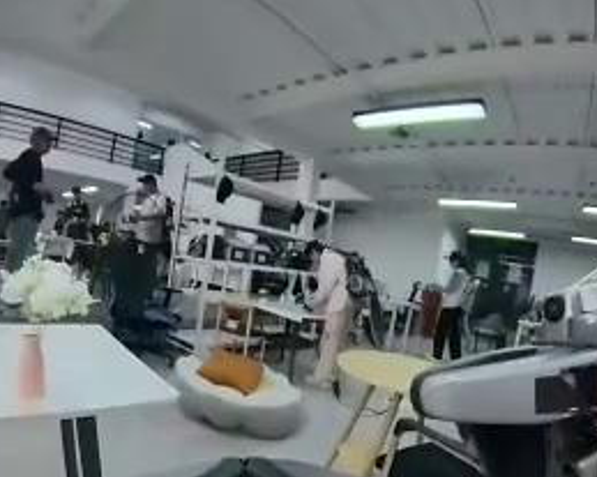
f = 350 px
Q1. Less than 3.9 m between the lens and the surface at (141, 17)?
a: Yes
b: No
A1. a

Q2. Looking at this photo, what's the depth of the surface at (466, 100)?
a: 2.6 m
b: 0.3 m
c: 0.7 m
d: 1.3 m
A2. a

Q3. Is the surface at (515, 91) at less than 6 m from the camera?
a: Yes
b: No
A3. a

Q4. How far away from the viewer does the surface at (429, 148) sit?
a: 2.0 m
b: 4.3 m
A4. b

Q5. Find the distance between the surface at (323, 114) and the camera.
a: 1.9 m
b: 3.9 m
A5. b

Q6. Relative to the camera, is the surface at (245, 445) farther off than the surface at (353, 190)?
a: No
b: Yes
A6. a

